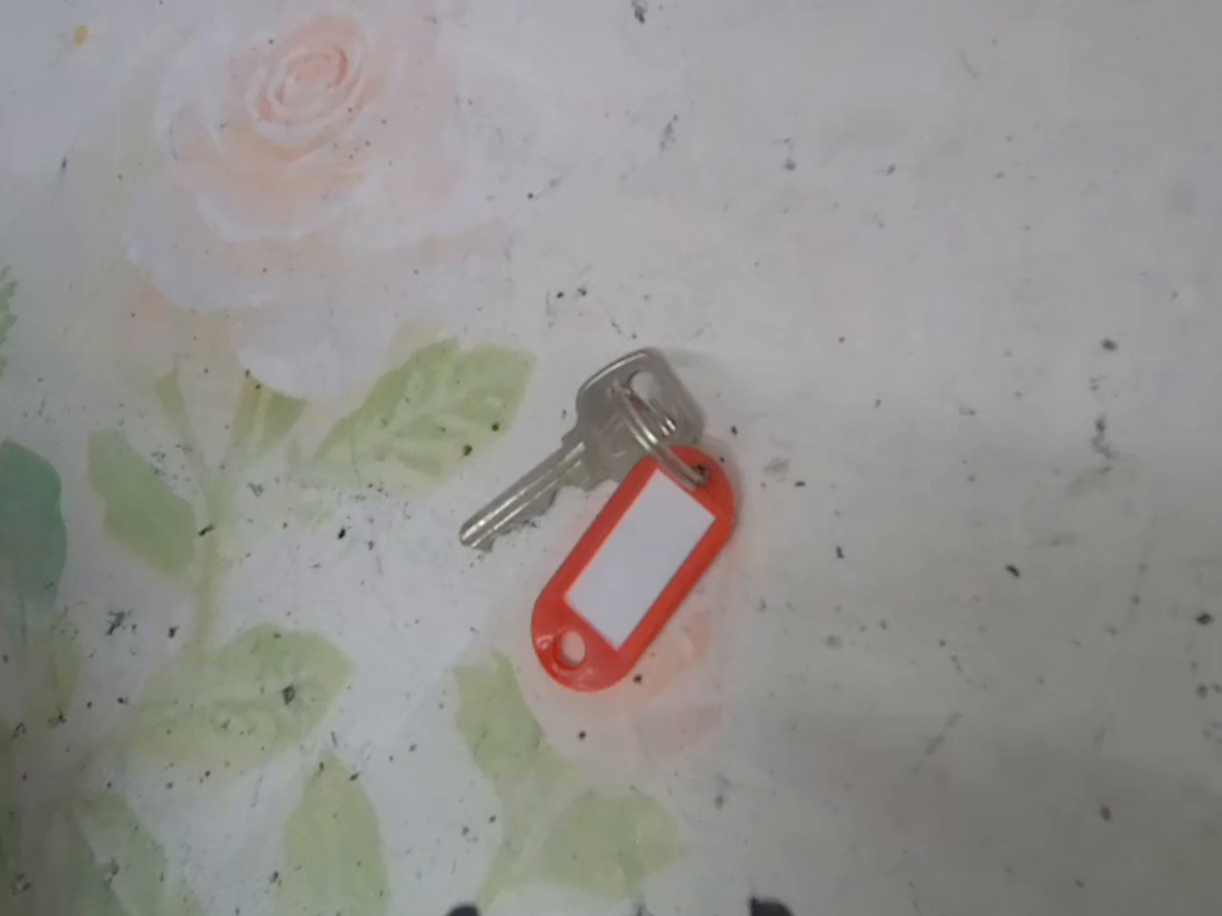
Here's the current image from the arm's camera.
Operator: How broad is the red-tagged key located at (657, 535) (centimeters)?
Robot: Best guess: 2.2 centimeters.
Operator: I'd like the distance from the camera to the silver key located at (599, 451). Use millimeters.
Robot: Maybe 170 millimeters.
